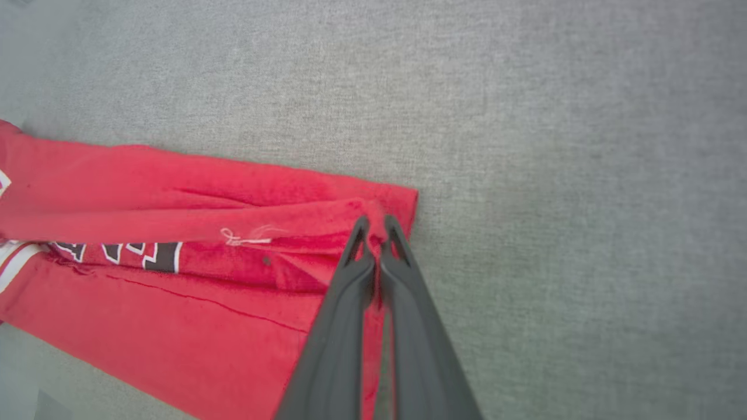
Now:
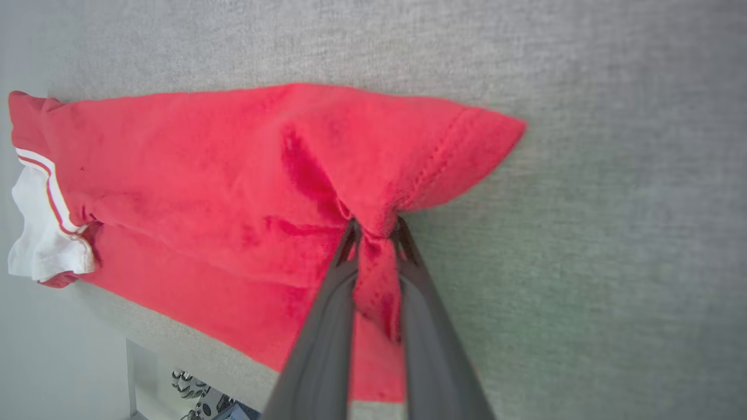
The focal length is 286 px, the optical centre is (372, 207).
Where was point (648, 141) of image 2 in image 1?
[498, 243]
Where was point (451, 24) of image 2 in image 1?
[370, 145]
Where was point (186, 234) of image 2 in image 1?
[133, 288]
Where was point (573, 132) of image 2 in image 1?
[449, 232]
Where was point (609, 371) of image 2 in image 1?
out of view
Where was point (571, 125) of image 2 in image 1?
[447, 227]
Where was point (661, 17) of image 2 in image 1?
[506, 159]
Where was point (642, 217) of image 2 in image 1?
[497, 299]
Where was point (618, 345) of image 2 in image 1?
[487, 402]
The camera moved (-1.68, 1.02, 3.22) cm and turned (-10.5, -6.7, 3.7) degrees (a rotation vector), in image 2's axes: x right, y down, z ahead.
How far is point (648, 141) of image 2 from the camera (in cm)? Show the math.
Same point in image 1: (498, 243)
Lens distortion: too large to triangulate
Depth ≈ 8.6 cm
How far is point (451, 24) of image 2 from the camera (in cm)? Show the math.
Same point in image 1: (370, 145)
Lens distortion: small
With the camera's turn undone = (370, 145) rotated by (10.5, 6.7, -3.7) degrees = (398, 86)
Disparity in y = 86 - 24 = 62 px
Pixels from centre = 86 - 207 = -121 px
Depth = (focal length * move down - pixels from centre * move ahead) / disparity = (286 * 1.02 - (-121) * 3.22) / 62 = (291.72 - (-389.62)) / 62 = 681.34 / 62 = 11.0 cm
